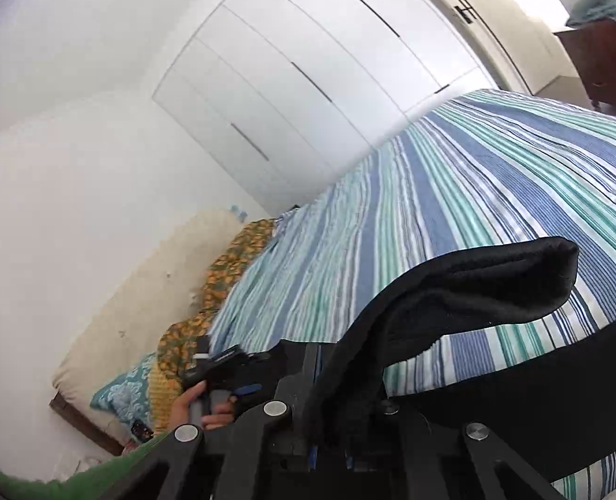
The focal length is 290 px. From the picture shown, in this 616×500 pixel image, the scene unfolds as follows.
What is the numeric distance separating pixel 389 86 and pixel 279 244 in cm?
155.3

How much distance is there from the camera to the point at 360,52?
73.02 inches

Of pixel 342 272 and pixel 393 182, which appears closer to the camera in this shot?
pixel 342 272

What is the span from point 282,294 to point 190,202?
1.528 meters

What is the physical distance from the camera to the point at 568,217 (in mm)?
303

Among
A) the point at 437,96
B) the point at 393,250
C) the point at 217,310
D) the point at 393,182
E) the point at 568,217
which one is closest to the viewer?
the point at 568,217

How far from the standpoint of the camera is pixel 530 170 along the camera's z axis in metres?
0.443

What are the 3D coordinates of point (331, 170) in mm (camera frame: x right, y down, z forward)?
(200, -707, 2474)

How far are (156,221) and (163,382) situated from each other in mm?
1304

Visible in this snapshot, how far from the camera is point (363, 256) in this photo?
74.6cm

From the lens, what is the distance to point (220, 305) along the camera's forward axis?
1.353m

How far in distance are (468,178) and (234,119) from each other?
2.323 m

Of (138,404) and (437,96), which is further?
(437,96)

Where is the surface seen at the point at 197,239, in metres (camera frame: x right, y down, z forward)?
(-0.706, -0.080, 1.739)

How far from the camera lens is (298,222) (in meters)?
1.686

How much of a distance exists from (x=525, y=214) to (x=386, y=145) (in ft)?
4.380

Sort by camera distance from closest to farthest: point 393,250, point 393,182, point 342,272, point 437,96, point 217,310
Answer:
point 393,250 → point 342,272 → point 393,182 → point 217,310 → point 437,96

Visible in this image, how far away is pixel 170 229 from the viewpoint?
184.9 cm

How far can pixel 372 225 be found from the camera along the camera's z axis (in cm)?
85.7

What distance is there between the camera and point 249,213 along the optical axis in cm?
260.3

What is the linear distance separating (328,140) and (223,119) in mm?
1007

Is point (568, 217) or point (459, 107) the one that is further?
point (459, 107)

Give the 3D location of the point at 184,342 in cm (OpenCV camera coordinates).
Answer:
(-52.9, 37.8, 108.7)
